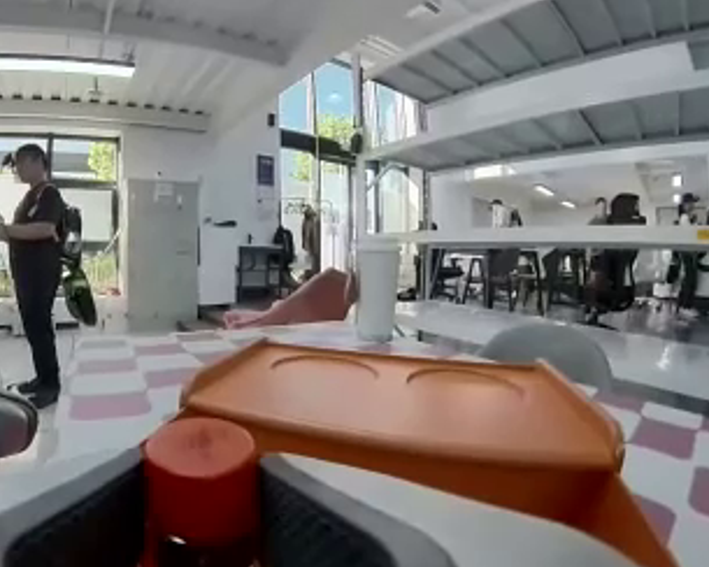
Give me the range from the camera to the spot at [287, 5].
A) 7.7 ft
B) 4.7 ft
-> A
Given the spot at [26, 282] and the spot at [75, 194], return the one farther from the camera.
A) the spot at [26, 282]
B) the spot at [75, 194]
-> B
Range to the spot at [80, 173]?
A) 11.1 ft
B) 2.6 ft
C) 5.4 ft
D) 23.0 ft
-> A
Tell me the distance from the viewpoint to the spot at [270, 328].
A) 0.3 ft
B) 0.6 ft
C) 2.4 ft
D) 1.2 ft
-> C
Distance of the spot at [270, 328] relative to the spot at [80, 173]?
A) 14.5 ft
B) 29.2 ft
-> A
Work out how far the spot at [212, 263] is from the camera's viewpoint.
A) 3.2 ft
B) 5.1 ft
C) 13.2 ft
D) 8.2 ft
-> C
How far apart, point to point, are the spot at [212, 263] and the spot at [75, 194]?
A) 6.8 ft
B) 13.7 ft
C) 1.7 ft
D) 3.3 ft
-> A
